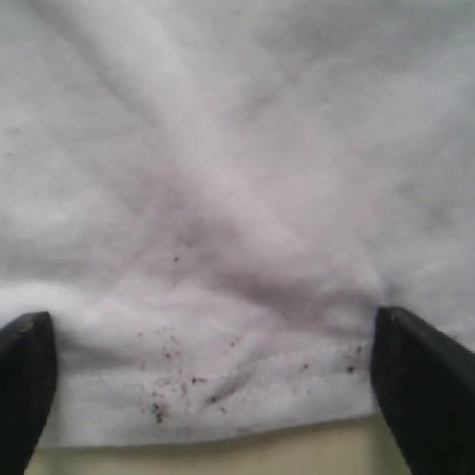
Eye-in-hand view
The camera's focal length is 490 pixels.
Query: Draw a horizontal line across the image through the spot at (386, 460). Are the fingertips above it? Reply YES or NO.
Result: YES
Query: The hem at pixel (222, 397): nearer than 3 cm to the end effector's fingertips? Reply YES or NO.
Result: YES
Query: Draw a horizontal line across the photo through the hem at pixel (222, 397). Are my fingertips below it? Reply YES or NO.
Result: NO
